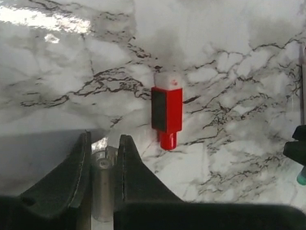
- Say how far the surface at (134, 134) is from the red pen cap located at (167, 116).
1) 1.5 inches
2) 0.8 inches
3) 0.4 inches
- 2
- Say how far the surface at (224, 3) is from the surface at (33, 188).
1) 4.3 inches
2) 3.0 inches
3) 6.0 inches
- 3
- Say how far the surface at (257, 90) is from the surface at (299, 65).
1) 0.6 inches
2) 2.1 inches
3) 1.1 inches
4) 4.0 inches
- 2
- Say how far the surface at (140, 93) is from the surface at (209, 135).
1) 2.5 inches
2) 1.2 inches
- 1
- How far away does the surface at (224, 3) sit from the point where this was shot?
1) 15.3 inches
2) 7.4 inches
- 2
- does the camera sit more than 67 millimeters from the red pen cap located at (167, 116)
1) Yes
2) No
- 1
